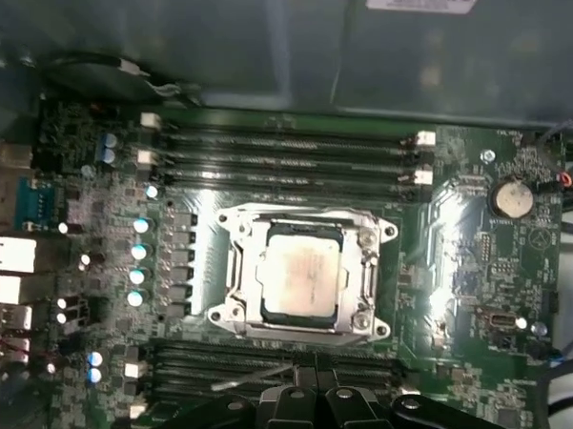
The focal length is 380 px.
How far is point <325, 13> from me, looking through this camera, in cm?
12.1
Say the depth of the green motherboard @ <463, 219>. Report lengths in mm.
213
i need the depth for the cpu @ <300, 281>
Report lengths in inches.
8.2
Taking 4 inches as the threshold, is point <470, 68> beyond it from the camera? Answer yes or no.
yes
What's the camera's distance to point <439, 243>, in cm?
21.3
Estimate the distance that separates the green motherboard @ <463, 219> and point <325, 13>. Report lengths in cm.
14.4
